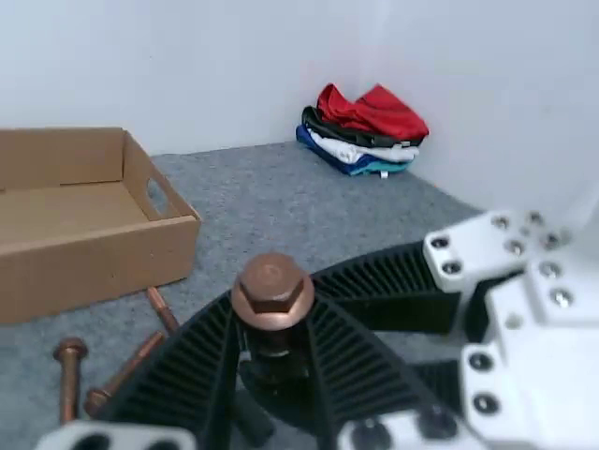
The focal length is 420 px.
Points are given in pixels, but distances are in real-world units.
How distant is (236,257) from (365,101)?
451 millimetres

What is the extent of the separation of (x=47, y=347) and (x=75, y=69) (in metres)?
0.305

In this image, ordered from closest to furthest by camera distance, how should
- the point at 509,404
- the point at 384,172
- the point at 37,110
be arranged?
the point at 509,404 → the point at 37,110 → the point at 384,172

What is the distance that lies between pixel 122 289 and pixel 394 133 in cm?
50.0

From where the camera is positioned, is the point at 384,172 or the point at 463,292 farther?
the point at 384,172

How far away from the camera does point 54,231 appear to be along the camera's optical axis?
39.6 cm

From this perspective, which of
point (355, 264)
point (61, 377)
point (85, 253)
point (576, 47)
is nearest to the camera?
point (355, 264)

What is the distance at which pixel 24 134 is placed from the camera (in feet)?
1.340

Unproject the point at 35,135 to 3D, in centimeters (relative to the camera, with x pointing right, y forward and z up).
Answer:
(-25.7, 41.5, 8.8)

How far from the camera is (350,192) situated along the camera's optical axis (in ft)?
2.067

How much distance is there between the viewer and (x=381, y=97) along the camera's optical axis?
74.5 cm

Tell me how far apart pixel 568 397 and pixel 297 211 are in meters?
0.458

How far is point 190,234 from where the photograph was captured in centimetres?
35.9

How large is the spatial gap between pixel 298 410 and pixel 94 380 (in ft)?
0.738

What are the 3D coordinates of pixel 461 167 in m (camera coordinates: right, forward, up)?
(0.267, 0.691, 0.094)

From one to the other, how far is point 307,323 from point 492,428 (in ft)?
0.157

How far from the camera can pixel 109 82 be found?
48.9 centimetres

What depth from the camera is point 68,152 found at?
0.442m

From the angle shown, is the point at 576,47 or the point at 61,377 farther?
the point at 576,47

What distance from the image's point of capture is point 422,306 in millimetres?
135

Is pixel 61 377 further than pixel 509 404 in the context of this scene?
Yes

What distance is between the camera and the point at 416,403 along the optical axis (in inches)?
3.21

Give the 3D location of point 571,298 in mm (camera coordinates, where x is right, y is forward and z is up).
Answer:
(68, 106, -18)
